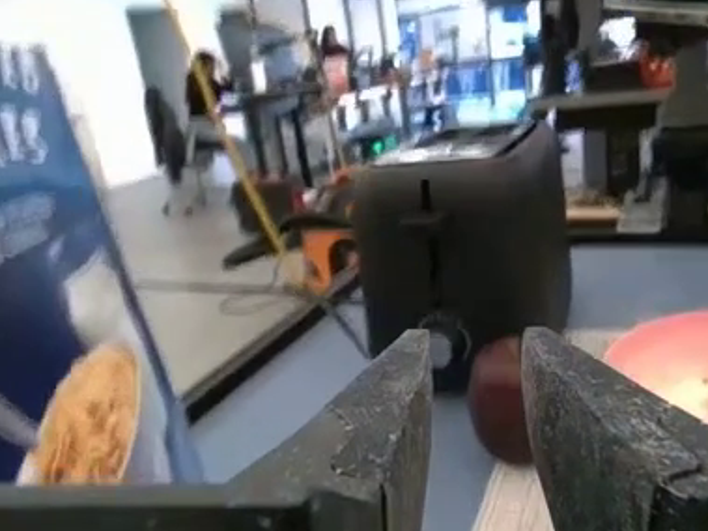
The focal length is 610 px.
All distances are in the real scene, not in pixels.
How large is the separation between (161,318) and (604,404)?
3.233 m

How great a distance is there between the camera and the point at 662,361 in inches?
16.67

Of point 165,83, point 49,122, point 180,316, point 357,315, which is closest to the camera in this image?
point 49,122

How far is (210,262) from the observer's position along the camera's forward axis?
3.943m

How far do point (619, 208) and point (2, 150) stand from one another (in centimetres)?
74.2

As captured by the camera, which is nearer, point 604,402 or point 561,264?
point 604,402

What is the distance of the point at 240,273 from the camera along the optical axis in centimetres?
357.9

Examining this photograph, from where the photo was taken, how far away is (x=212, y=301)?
10.671 feet

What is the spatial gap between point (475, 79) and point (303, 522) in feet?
17.047

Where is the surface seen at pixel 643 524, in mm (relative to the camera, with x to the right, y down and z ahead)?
(31, 27, 61)

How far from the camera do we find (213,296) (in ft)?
10.880

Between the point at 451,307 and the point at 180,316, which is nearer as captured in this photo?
the point at 451,307

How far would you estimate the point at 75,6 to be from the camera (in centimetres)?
501.4

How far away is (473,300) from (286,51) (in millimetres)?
4565

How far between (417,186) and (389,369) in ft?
1.070

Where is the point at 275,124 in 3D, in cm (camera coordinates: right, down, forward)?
(-54.6, -101.0, 441.7)

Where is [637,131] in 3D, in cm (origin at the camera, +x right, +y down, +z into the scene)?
(51.1, -24.1, 102.9)

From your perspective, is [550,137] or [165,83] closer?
[550,137]

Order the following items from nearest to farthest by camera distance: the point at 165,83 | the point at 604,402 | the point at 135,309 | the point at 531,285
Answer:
the point at 604,402
the point at 135,309
the point at 531,285
the point at 165,83

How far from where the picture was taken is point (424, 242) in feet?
1.341

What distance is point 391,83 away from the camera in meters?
4.992

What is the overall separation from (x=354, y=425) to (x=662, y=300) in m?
0.555

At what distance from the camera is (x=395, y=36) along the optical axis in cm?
497.1
